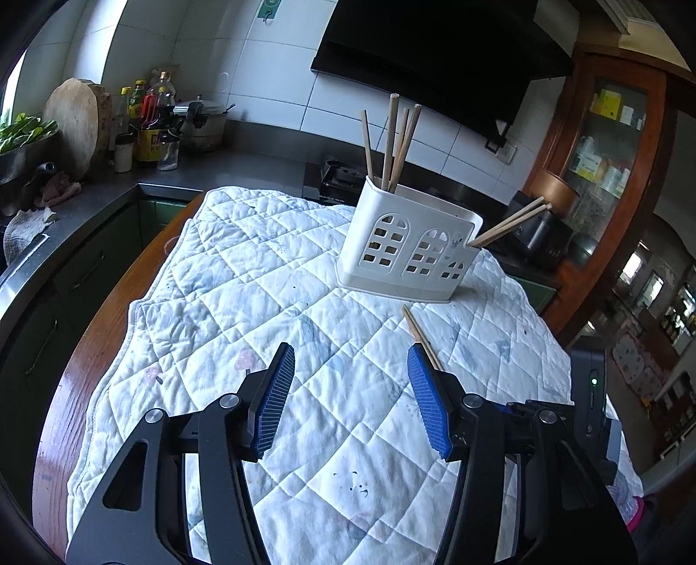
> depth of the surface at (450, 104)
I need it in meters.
0.860 meters
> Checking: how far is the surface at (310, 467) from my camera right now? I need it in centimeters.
16.5 centimeters
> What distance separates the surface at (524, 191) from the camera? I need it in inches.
46.3 inches
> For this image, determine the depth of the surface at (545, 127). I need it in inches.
38.3 inches
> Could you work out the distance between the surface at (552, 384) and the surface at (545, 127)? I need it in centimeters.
137.8 centimeters
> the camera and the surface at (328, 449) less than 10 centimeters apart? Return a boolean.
false
